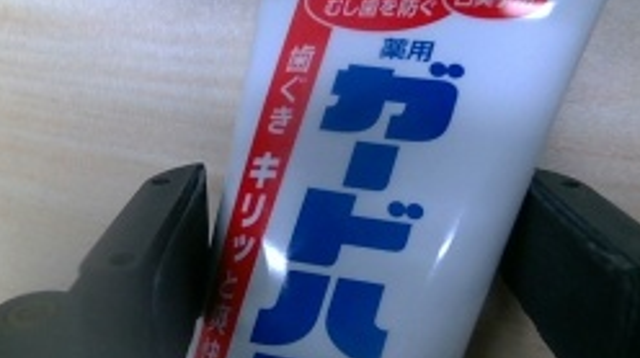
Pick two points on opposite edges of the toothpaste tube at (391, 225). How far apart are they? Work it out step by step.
Real size ~ 4.0 cm
Edges: (226, 192), (501, 248)
Size in pixels = sqrt((501 - 226)**2 + (248 - 192)**2) = 281 px
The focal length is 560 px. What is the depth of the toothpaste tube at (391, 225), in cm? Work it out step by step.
Depth = focal length * real size / size in pixels = 560 * 4.0 / 281 = 8.0 cm
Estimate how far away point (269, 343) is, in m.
0.08
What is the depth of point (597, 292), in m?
0.07
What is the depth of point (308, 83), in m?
0.08
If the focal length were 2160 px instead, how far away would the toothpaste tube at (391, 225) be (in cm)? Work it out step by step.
Depth = focal length * real size / size in pixels = 2160 * 4.0 / 281 = 30.7 cm
